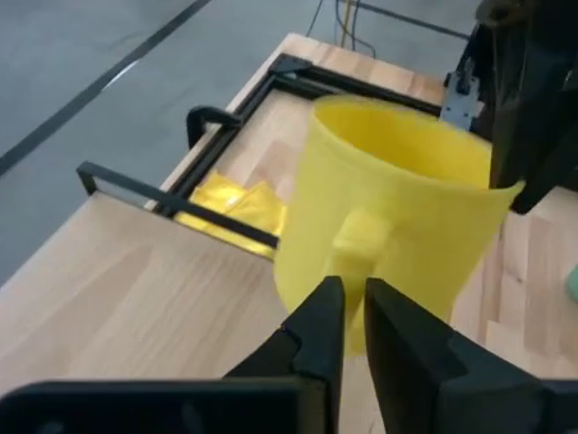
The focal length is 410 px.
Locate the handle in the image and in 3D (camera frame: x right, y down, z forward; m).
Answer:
[359, 239], at (0.020, 0.006, 0.117)

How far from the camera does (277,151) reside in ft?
2.033

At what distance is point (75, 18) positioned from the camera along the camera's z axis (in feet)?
7.630

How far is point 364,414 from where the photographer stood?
407 mm

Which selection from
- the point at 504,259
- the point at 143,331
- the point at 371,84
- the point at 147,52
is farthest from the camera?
the point at 147,52

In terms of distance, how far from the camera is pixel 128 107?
1.914m

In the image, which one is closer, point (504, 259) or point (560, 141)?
point (560, 141)

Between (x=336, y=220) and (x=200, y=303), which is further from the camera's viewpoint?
(x=200, y=303)

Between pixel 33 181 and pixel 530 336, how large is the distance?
1.716 metres

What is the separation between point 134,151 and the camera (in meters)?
1.754

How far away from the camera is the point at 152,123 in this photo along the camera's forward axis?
1.866 meters

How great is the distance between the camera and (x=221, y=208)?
528mm

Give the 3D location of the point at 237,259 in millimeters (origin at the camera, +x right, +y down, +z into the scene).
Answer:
(-40, 34, 336)

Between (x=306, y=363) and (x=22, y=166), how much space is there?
1.910 meters

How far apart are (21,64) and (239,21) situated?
114.4cm

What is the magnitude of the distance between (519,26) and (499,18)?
0.038ft

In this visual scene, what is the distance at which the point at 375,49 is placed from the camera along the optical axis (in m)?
2.429

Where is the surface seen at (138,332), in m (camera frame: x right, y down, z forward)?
(-0.104, 0.080, 0.293)
